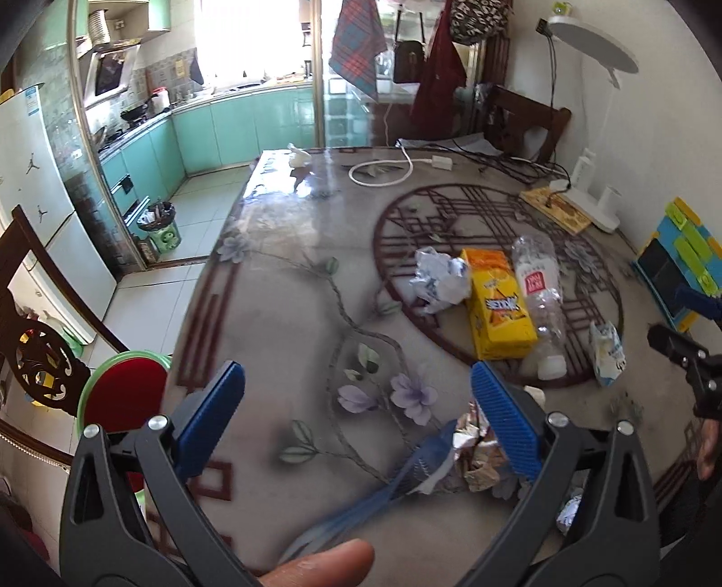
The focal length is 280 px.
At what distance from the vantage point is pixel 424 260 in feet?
0.954

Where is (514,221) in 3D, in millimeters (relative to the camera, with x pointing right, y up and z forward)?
(279, 112, 437)

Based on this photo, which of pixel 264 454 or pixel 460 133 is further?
pixel 460 133

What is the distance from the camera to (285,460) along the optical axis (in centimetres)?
19.1

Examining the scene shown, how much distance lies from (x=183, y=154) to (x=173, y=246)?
4.308 ft

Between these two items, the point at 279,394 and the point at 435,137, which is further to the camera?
the point at 435,137

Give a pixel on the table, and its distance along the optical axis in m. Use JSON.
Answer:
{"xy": [288, 315], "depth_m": 0.294}

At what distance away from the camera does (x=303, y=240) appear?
1.261 ft

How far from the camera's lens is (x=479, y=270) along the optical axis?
29.3 centimetres

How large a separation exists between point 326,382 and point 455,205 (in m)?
0.372

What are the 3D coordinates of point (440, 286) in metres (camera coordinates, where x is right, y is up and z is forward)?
(0.076, -0.002, 0.256)

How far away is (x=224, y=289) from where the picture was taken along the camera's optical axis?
31.9cm

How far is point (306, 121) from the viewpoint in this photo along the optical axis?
7.213ft

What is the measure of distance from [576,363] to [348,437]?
0.271 metres

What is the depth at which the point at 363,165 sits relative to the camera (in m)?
0.566

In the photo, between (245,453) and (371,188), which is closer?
(245,453)

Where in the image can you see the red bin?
[121,397]

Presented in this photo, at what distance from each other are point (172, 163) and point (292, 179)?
7.822 feet

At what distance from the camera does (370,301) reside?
0.310 metres
